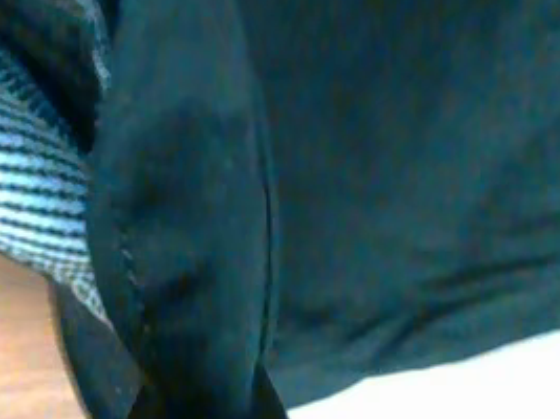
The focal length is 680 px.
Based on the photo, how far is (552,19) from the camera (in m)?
0.37

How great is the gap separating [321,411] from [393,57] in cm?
18.0

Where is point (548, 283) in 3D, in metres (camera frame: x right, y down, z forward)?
(0.141, 0.039, 0.380)

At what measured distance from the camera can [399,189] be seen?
1.145 ft

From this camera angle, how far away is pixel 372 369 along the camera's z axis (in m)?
0.36

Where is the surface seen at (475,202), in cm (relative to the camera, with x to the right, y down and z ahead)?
(10.1, -0.4, 36.8)

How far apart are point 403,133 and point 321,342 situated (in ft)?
0.36

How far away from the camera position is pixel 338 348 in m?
0.34

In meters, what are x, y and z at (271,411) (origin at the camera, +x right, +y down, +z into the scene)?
(-0.001, 0.023, 0.079)

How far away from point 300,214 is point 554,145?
5.92 inches

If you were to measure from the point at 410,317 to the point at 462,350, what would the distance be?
1.47 inches

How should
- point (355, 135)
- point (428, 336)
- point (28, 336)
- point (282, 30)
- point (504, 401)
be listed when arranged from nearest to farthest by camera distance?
point (28, 336)
point (282, 30)
point (355, 135)
point (428, 336)
point (504, 401)

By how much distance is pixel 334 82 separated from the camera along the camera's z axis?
0.33 metres

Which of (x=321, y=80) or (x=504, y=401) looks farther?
(x=504, y=401)

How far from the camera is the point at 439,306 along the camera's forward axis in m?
0.36

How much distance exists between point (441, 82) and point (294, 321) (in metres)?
0.14

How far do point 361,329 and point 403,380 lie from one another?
0.134 feet

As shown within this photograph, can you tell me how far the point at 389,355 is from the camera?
1.171ft

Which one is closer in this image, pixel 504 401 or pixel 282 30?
pixel 282 30

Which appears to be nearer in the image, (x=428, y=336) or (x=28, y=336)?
(x=28, y=336)

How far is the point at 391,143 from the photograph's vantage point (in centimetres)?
34.5

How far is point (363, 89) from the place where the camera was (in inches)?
13.22

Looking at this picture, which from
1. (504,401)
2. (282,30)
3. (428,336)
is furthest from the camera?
(504,401)
